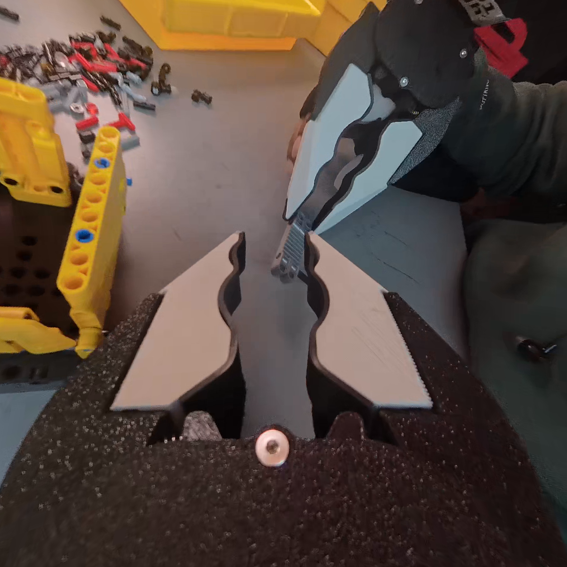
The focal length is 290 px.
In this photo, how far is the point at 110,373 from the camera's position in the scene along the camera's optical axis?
0.230ft

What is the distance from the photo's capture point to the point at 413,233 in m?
0.292

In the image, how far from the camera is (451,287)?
278 mm

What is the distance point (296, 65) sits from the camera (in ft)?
1.150

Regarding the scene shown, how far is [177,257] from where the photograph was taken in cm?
17.9

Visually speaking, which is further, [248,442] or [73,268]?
[73,268]

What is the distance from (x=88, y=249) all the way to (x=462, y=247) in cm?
34.6

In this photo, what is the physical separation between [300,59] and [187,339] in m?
0.425

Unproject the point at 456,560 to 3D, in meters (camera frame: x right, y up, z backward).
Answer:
(0.024, -0.038, -0.043)

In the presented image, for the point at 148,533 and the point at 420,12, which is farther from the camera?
the point at 420,12

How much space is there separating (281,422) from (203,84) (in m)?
0.292

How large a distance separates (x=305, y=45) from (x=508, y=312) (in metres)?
0.418

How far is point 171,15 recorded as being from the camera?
0.723ft

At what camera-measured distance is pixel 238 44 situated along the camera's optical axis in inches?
11.83

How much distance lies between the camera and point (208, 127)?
0.238 m

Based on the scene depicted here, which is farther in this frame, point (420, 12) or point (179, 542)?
point (420, 12)

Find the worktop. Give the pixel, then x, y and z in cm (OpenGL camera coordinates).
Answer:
(196,159), at (-6.8, 9.8, -21.8)

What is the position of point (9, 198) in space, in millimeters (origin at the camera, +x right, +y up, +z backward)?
(-127, 40, -130)
